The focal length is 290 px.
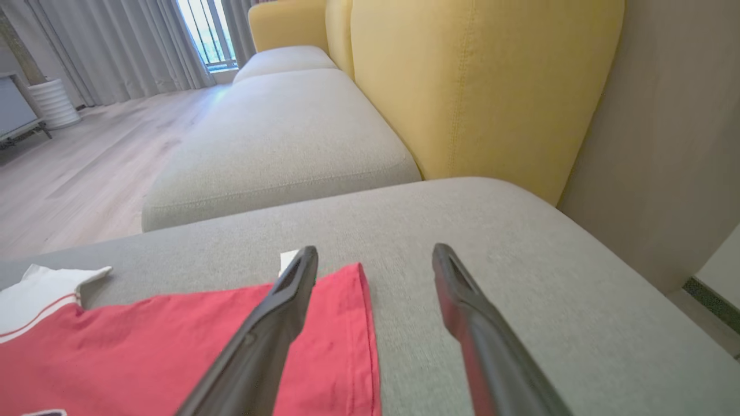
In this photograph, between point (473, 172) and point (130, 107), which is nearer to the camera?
point (473, 172)

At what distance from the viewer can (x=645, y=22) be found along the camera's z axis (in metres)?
0.415

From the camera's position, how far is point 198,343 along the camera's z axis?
8.72 inches

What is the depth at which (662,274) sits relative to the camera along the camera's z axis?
1.907 ft

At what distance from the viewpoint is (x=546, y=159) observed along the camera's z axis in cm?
55.0

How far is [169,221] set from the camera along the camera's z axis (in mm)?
509

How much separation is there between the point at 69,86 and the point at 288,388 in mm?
4085

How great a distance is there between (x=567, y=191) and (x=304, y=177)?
22.18 inches

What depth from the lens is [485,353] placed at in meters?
0.067

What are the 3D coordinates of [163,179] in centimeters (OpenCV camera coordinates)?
(-40.9, -10.2, 55.4)

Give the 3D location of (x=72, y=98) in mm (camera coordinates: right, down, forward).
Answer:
(-2953, -1319, 2662)

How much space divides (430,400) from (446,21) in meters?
0.514

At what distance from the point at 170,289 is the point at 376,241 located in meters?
0.211

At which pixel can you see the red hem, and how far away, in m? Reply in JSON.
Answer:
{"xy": [364, 335], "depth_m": 0.221}

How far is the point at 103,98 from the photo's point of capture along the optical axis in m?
2.840

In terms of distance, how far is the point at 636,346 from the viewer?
213 millimetres

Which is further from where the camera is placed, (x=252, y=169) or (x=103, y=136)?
(x=103, y=136)

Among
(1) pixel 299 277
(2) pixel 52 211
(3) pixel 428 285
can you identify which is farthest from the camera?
(2) pixel 52 211
